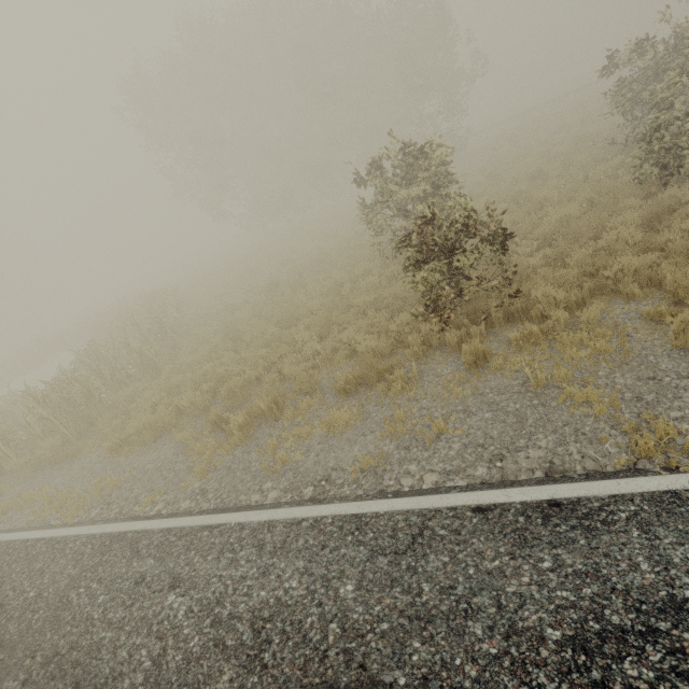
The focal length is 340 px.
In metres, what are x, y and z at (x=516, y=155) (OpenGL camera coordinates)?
(9.65, 10.62, -19.36)

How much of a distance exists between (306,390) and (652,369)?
215 inches

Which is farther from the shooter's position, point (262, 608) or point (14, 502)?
point (14, 502)

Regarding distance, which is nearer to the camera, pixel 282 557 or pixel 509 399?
pixel 282 557

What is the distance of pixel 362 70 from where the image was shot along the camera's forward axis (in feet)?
90.3

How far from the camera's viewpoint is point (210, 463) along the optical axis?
21.1 feet

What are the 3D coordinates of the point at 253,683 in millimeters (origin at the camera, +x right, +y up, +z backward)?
(-787, -2929, -2980)

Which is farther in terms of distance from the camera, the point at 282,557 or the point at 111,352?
the point at 111,352

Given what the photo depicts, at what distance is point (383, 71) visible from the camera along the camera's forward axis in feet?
92.0

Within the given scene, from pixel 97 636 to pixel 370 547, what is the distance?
3.39 m

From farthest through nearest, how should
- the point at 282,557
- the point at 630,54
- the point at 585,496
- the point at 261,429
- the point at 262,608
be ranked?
1. the point at 630,54
2. the point at 261,429
3. the point at 282,557
4. the point at 262,608
5. the point at 585,496

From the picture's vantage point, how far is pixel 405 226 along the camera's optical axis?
10.1m

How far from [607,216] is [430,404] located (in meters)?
6.26

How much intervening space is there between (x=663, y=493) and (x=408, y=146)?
29.1 feet

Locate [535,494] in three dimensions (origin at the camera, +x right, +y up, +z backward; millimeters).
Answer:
(1923, -1511, -3467)

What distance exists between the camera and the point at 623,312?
17.9 feet

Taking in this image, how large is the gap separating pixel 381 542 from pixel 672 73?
1176cm

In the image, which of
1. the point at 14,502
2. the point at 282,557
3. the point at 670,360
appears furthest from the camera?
the point at 14,502

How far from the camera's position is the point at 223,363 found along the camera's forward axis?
34.1 feet

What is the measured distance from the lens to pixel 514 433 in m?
4.37

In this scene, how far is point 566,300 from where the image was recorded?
5969 mm

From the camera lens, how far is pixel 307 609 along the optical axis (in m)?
3.34
